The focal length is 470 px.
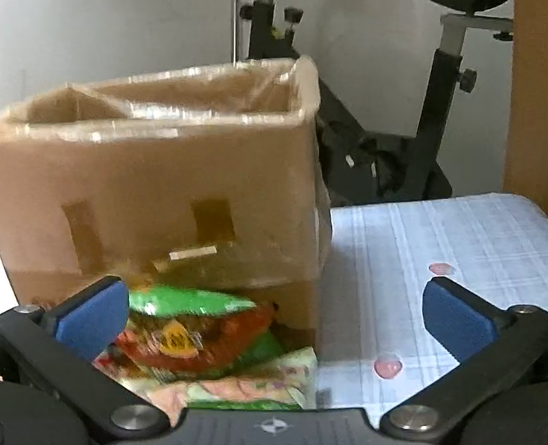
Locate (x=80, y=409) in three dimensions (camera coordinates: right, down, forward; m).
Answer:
(-0.027, 0.027, 0.060)

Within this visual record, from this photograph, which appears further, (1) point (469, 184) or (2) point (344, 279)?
(1) point (469, 184)

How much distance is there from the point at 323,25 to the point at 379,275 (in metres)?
1.187

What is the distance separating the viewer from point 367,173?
110.5cm

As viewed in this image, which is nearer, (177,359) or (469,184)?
(177,359)

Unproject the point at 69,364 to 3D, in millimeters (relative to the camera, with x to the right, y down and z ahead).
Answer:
(-33, 24, 71)

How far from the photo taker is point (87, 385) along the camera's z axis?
0.066 metres

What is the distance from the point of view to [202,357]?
305 mm

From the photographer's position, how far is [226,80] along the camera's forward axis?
1.612 feet

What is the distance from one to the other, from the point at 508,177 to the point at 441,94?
16.30 inches

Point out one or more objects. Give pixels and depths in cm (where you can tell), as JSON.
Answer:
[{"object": "green packet", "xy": [191, 302], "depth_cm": 31.2}, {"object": "exercise bike", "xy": [373, 138]}]

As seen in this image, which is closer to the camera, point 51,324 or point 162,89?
point 51,324

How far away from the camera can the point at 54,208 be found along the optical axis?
0.367 meters

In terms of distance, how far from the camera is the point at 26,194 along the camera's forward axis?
0.365 m

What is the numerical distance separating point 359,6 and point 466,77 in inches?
20.98

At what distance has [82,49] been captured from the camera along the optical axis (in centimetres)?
126.3

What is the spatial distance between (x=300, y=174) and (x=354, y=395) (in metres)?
0.190

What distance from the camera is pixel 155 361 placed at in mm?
312
